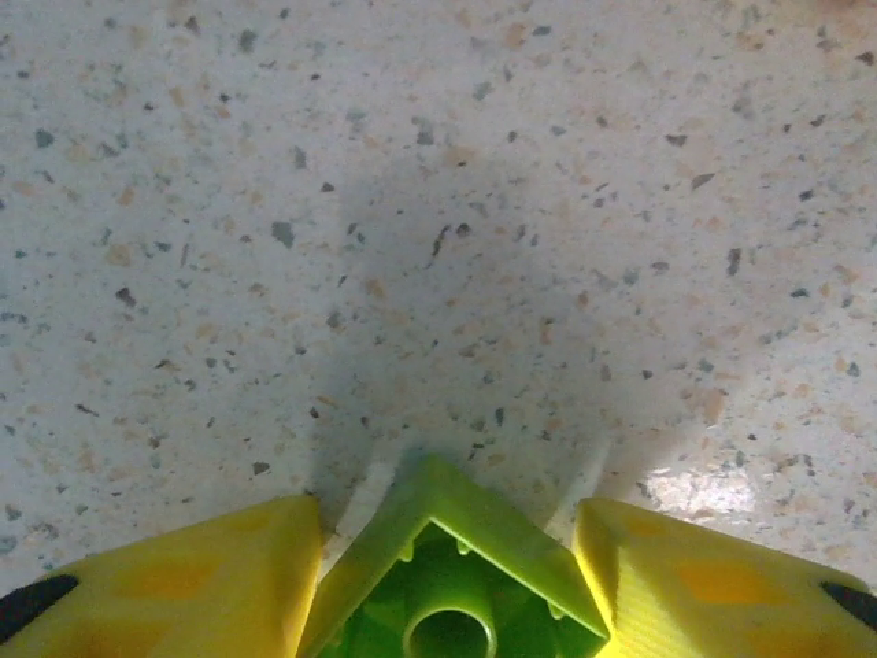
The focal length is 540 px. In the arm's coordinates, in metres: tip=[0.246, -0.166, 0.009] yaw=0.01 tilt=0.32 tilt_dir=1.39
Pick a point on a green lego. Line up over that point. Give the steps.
Green lego: pixel (448, 575)
Spot straight below the gripper: (445, 524)
Gap right in the picture: about 0.000 m
Gap up in the picture: about 0.002 m
Picture right, in the arm's axes = (cos(yaw), sin(yaw)) = (cos(0.01), sin(0.01)) = (1.000, 0.010)
Picture up, in the arm's axes = (-sin(yaw), cos(yaw)) = (-0.010, 1.000)
Move = gap right * picture right + gap up * picture up = 0.000 * (1.000, 0.010) + 0.002 * (-0.010, 1.000) = (0.000, 0.002) m
Goal = tip + move = (0.246, -0.166) + (0.000, 0.002) = (0.246, -0.164) m
Distance to move = sqrt(0.000^2 + 0.002^2) = 0.002 m
Lined up before the move (within 0.02 m)? 0.002 < 0.02, so yes
